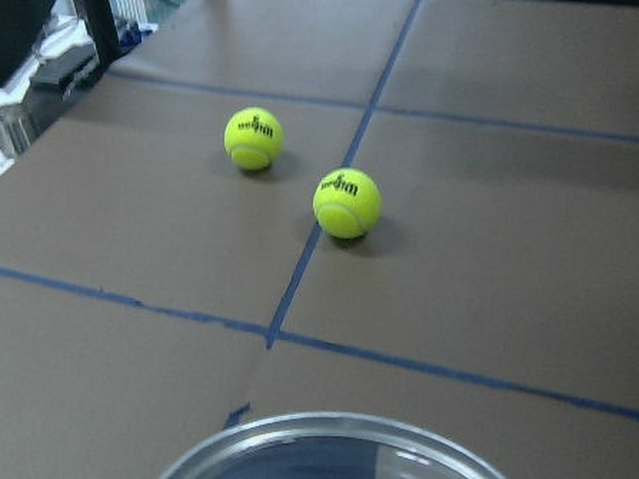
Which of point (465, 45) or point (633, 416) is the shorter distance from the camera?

point (633, 416)

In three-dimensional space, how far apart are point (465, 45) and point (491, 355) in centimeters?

60.2

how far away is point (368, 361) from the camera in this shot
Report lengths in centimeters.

56.4

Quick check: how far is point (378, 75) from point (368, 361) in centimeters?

52.1

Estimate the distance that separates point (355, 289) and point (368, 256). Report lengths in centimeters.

4.9

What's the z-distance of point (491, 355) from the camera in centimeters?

56.7

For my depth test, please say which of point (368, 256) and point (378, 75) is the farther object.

point (378, 75)

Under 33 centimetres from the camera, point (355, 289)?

no

